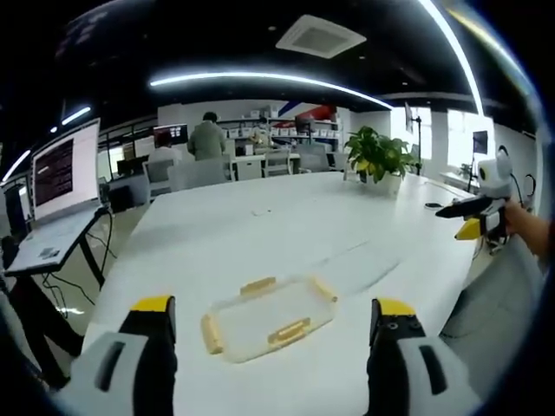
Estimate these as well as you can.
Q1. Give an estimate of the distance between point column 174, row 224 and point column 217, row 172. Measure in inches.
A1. About 36.6 in.

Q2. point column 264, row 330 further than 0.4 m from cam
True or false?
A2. False.

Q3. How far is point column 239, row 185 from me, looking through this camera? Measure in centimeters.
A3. About 106.9 cm.

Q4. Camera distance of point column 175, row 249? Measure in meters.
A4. About 0.421 m.

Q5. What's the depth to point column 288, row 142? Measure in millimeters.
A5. About 5928 mm.

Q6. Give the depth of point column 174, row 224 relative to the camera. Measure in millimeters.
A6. About 573 mm.

